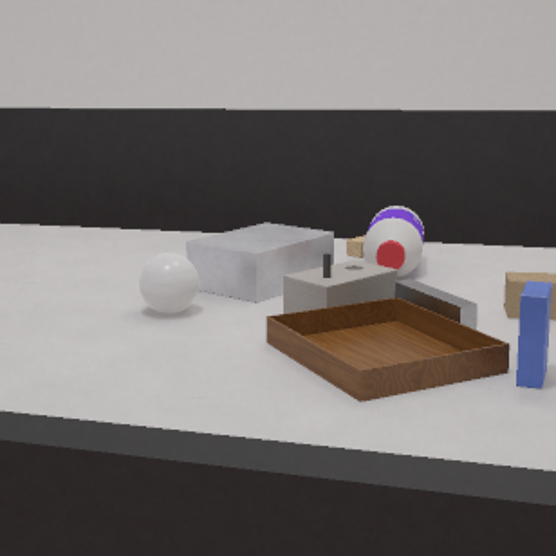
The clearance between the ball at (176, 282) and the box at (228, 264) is 4.7 centimetres.
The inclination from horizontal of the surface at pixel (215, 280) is 90 deg.
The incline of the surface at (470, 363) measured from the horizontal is 90 deg.
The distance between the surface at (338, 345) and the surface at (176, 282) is 16.7 centimetres.
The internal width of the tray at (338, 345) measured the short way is 12.7 centimetres.
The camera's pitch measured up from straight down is 76 deg.
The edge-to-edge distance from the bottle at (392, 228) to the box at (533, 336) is 25.4 centimetres.
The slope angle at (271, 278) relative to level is 90 deg.
